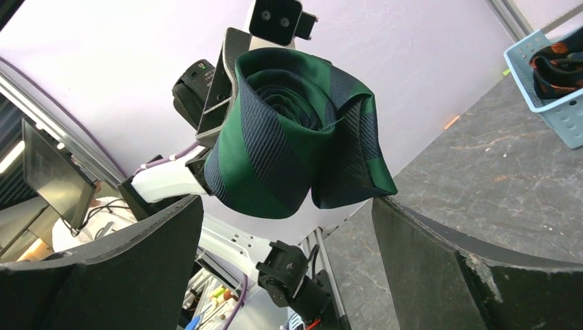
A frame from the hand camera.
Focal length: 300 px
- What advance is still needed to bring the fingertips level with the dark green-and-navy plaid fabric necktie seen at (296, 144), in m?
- Approx. 0.007 meters.
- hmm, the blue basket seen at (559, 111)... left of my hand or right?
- Right, judging by the image.
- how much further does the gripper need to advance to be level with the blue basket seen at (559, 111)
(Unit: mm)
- Roughly 214 millimeters.
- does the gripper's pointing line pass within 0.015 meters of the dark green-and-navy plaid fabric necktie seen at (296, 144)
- No.
